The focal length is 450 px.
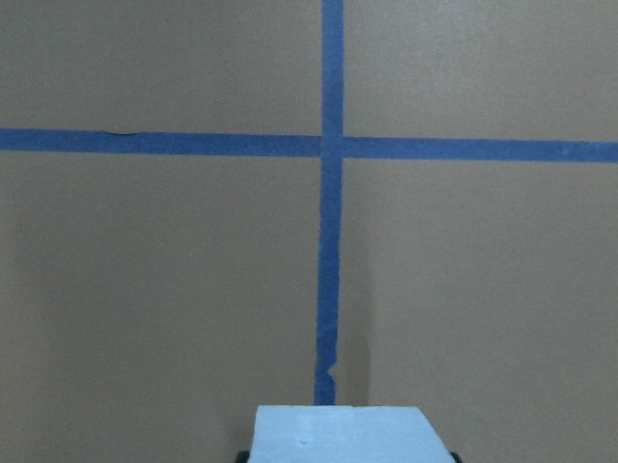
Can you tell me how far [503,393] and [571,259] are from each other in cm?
7.0

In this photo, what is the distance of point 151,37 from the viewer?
20.4 centimetres

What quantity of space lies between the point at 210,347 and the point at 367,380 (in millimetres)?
74

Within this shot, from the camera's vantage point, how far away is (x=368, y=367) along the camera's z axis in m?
0.205

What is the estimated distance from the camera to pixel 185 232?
8.02 inches

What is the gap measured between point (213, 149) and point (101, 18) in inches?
3.11

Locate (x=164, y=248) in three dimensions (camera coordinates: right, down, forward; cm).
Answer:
(-6.6, 0.8, 20.3)

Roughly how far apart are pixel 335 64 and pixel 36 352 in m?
0.190

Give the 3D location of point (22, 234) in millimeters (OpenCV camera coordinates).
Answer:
(-130, 2, 202)

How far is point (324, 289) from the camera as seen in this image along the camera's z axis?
205 millimetres

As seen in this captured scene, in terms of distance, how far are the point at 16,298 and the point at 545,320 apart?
0.243 m

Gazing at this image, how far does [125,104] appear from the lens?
0.668ft

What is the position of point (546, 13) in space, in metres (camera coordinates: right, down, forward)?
(0.112, -0.102, 0.209)

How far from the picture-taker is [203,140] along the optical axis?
204mm

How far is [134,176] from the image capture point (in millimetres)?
203

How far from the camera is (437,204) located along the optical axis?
0.679 ft

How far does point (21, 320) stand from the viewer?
20.1 centimetres

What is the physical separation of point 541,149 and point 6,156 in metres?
0.247
